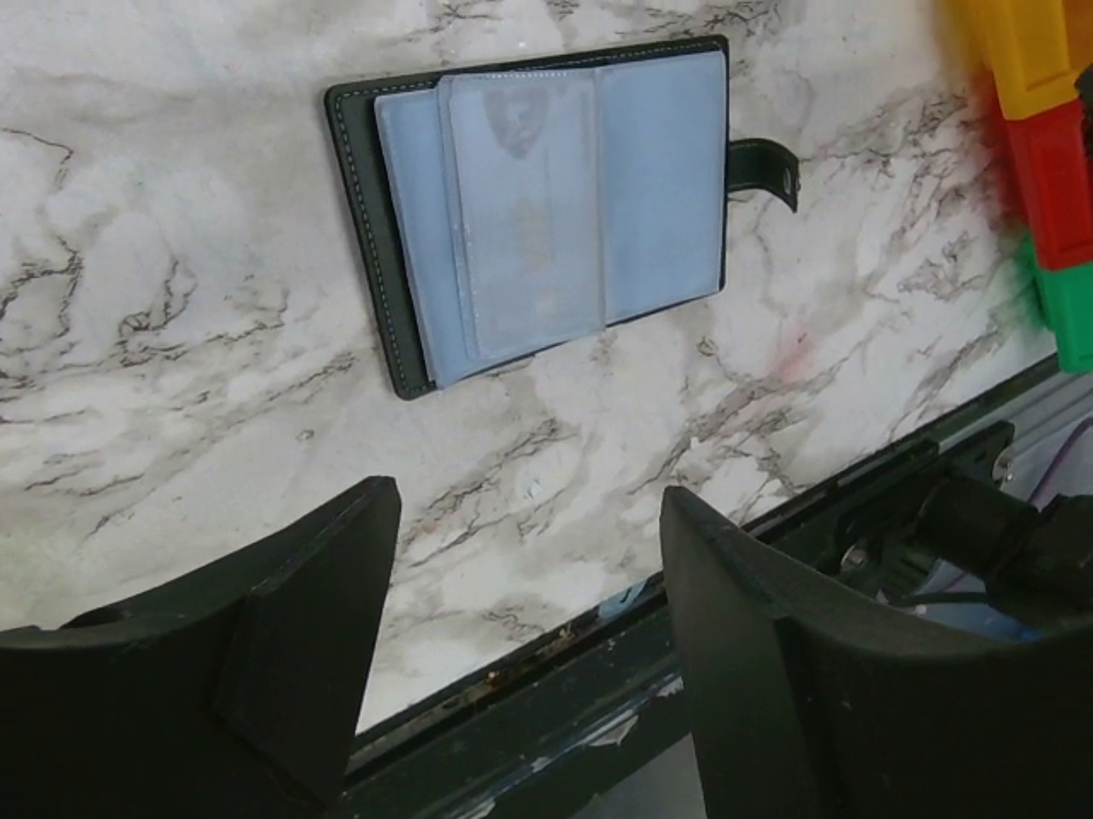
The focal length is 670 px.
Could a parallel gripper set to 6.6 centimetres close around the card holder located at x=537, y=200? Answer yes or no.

No.

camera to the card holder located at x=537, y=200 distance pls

About 23 centimetres.

